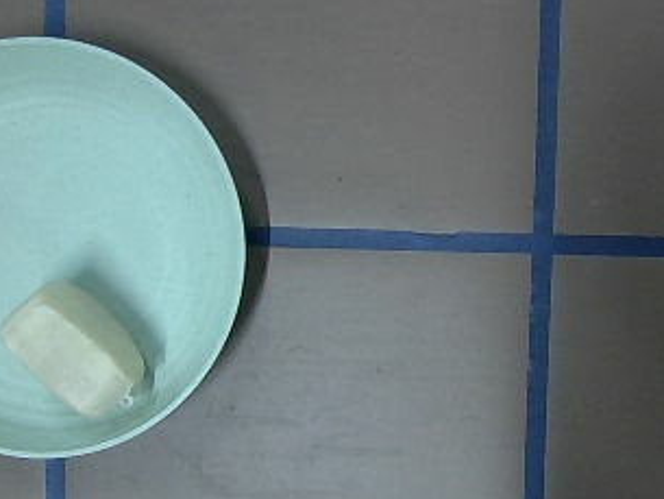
| the cream-white bun at (79,351) z distance from camera | 47.6 cm |
| point (194,495) distance to camera | 51.6 cm |
| measured depth of point (558,480) | 48.6 cm |
| depth reading for point (40,177) | 51.9 cm |
